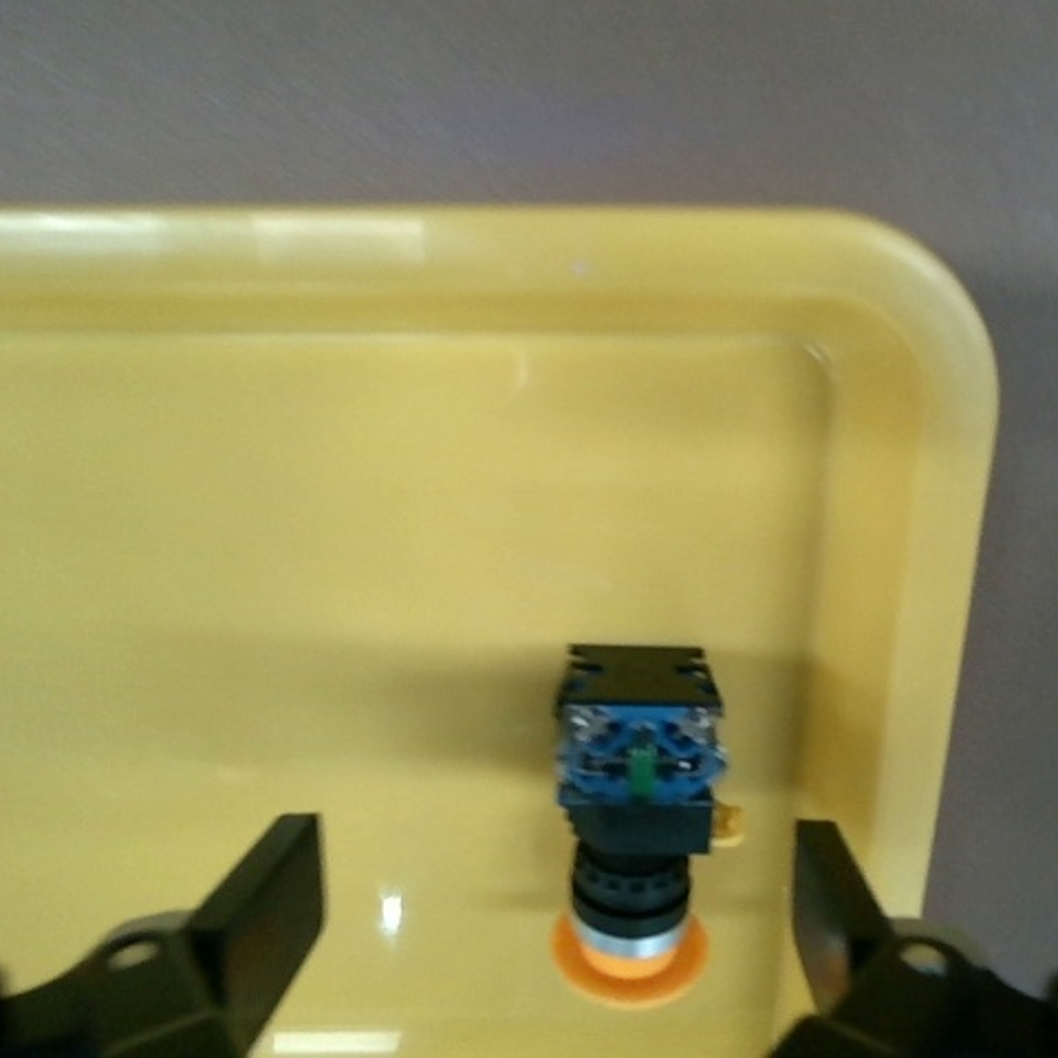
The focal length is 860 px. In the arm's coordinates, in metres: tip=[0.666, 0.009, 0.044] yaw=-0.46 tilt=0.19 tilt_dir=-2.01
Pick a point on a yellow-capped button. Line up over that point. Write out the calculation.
Yellow-capped button: at (638, 827)
Spot straight below the gripper: (570, 784)
Gap right in the picture ~ 0.015 m
Gap up in the picture ~ -0.009 m
Picture right, in the arm's axes = (cos(yaw), sin(yaw)) = (cos(-0.46), sin(-0.46)) = (0.896, -0.444)
Picture up, in the arm's axes = (-sin(yaw), cos(yaw)) = (0.444, 0.896)
Move = gap right * picture right + gap up * picture up = 0.015 * (0.896, -0.444) + (-0.009) * (0.444, 0.896) = (0.009, -0.015) m
Target = tip + move = (0.666, 0.009) + (0.009, -0.015) = (0.675, -0.006) m
Distance to move = sqrt(0.009**2 + (-0.015)**2) = 0.017 m
Lined up to begin with (within 0.02 m)? 0.017 < 0.02, so yes
